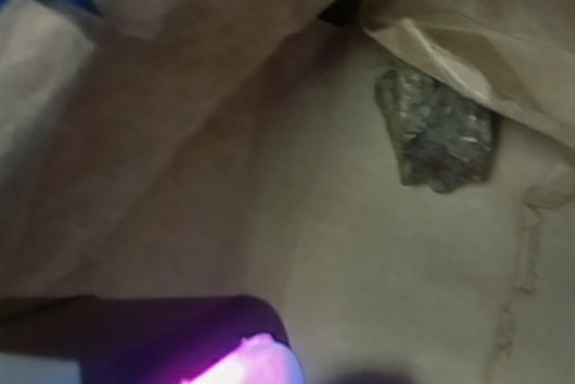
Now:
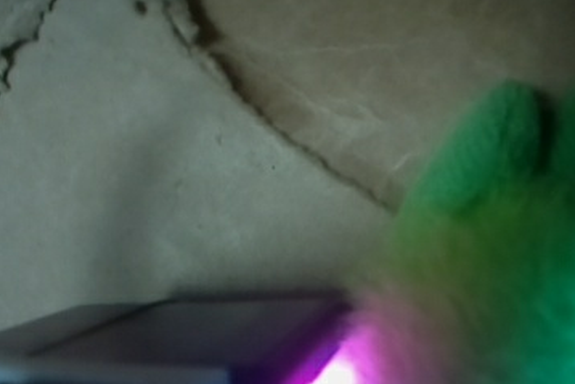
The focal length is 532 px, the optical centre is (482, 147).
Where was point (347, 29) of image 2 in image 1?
out of view
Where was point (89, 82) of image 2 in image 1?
[570, 259]
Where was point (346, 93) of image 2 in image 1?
out of view
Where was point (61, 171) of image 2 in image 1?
[574, 303]
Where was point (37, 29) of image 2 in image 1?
[534, 245]
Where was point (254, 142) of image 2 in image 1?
out of view
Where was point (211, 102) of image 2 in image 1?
out of view
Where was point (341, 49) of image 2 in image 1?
out of view
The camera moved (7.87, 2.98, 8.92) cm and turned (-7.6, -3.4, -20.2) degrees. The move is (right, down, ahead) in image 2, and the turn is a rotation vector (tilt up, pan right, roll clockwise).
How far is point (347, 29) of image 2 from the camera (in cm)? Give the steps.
In image 1: out of view, so can't triangulate
Depth ≈ 7.0 cm
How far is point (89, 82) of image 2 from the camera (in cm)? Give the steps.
In image 1: (570, 259)
Lens distortion: too large to triangulate
Depth ≈ 6.9 cm
